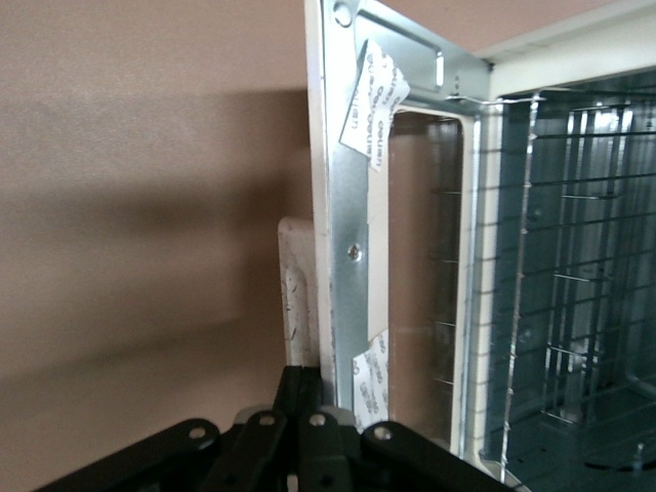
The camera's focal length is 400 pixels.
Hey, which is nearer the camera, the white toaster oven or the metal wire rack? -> white toaster oven
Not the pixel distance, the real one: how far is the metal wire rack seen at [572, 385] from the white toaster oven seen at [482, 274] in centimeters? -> 15.6
